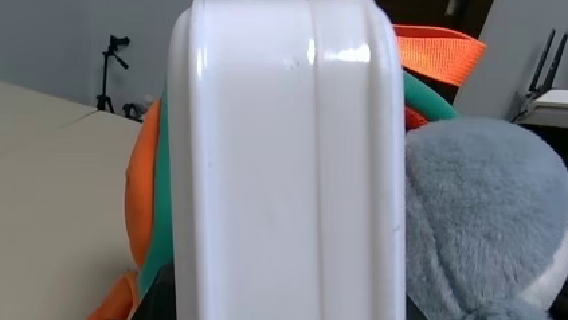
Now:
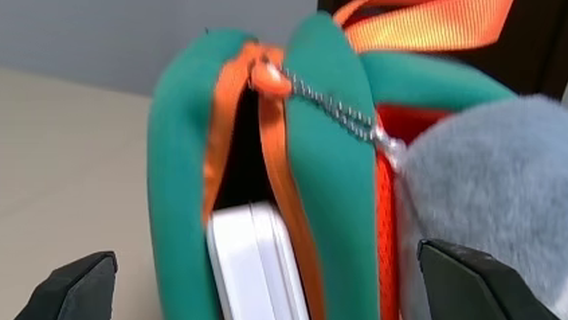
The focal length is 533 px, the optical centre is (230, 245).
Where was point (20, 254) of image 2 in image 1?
out of view
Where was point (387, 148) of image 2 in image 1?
moved
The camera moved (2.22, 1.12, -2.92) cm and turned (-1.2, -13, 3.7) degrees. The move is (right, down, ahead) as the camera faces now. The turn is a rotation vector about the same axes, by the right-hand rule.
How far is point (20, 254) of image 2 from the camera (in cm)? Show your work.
In image 1: out of view, so can't triangulate
Depth by eye ≈ 49.4 cm
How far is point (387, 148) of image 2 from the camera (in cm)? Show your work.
In image 1: it moved, so can't triangulate
Depth by eye ≈ 18.7 cm
